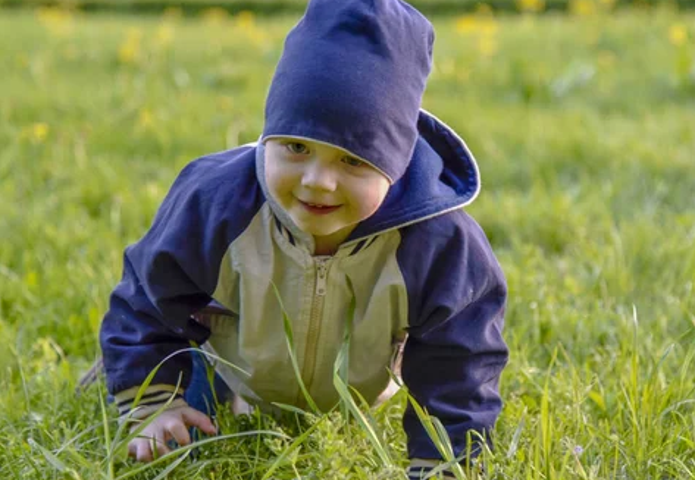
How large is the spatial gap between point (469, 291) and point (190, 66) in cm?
509

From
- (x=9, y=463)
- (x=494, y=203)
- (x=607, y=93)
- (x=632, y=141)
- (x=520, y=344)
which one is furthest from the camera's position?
(x=607, y=93)

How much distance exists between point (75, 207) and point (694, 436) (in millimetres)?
2620

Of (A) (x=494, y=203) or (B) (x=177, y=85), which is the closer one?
(A) (x=494, y=203)

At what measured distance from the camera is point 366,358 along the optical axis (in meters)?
2.21

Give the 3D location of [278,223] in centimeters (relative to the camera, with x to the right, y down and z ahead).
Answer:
(-15, -4, 212)

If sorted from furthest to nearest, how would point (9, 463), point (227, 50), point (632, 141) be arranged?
point (227, 50)
point (632, 141)
point (9, 463)

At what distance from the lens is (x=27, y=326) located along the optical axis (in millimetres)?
2874

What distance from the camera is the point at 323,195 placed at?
191 cm

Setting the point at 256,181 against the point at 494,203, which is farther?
the point at 494,203

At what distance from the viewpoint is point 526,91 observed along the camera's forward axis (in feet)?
19.9

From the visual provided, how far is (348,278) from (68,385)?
2.73ft

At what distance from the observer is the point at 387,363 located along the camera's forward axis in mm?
2256

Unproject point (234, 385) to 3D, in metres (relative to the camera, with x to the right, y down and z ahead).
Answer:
(-0.28, 0.36, 2.39)

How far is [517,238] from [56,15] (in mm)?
7263

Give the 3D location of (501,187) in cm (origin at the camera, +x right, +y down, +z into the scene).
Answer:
(70, -24, 437)

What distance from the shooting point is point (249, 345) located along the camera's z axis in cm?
219

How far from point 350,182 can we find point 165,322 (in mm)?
580

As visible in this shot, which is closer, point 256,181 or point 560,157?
point 256,181

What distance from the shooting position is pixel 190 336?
2.25 m

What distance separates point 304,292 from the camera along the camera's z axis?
2.13m

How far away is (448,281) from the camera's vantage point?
6.69ft

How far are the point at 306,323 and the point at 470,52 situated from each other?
217 inches
